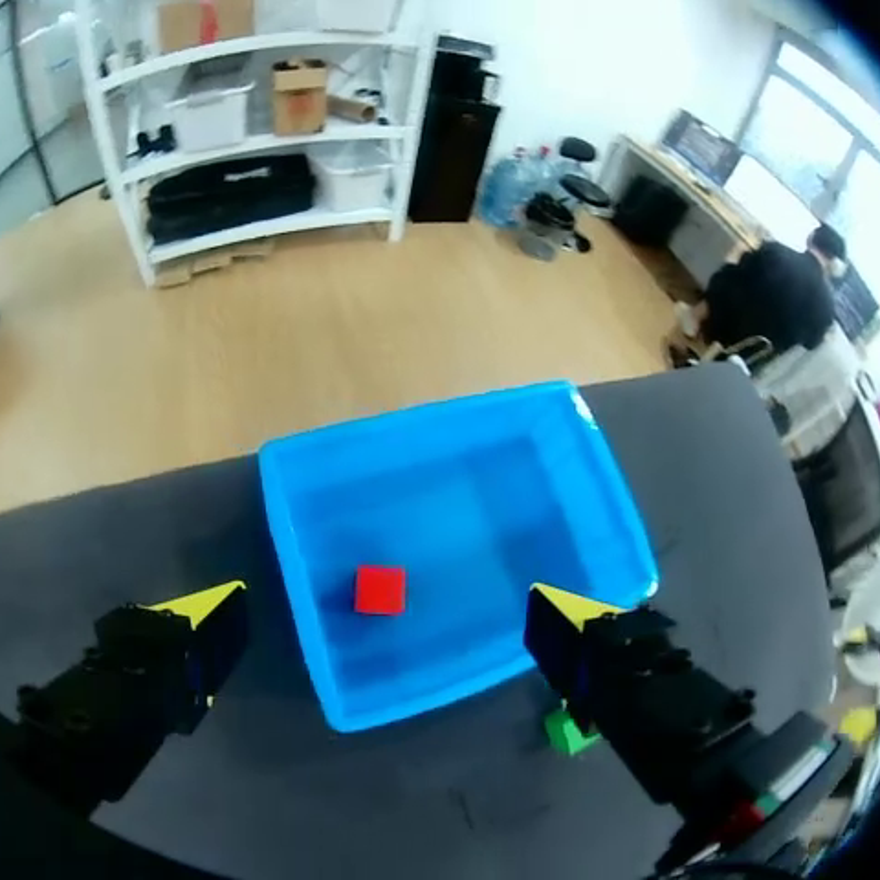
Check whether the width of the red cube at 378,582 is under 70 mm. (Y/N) Y
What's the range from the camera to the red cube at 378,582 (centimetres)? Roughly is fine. Around 23 cm
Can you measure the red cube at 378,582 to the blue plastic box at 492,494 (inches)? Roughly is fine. Around 5 in
